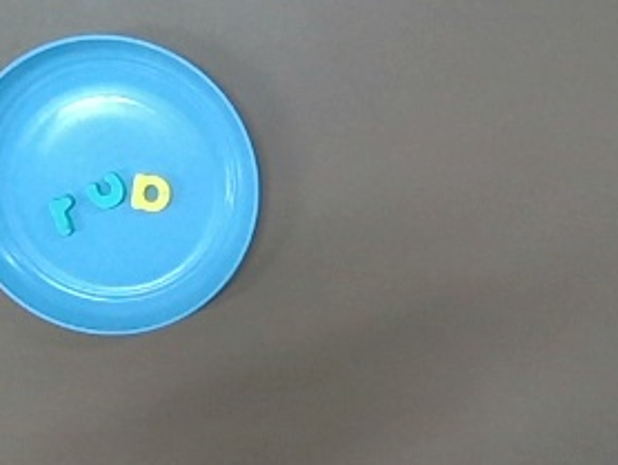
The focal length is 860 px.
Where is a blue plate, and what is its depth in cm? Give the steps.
Pixel: (105, 161)
Edge pixels: (106, 36), (106, 332)
Size in the image = 332 - 36 = 296 px
True size: about 19.7 cm
Depth = focal length * true size / size in the image = 860 * 19.7 / 296 = 57.2 cm
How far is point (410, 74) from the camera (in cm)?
58.5
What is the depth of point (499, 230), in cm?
61.9
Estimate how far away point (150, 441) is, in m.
0.64
